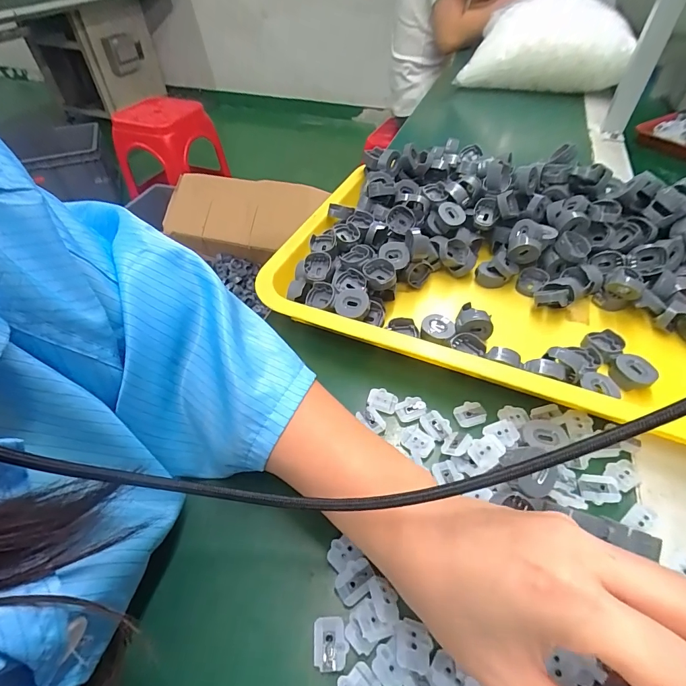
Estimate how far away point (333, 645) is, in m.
0.188
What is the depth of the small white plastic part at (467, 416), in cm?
27.4
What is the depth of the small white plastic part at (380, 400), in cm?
28.4
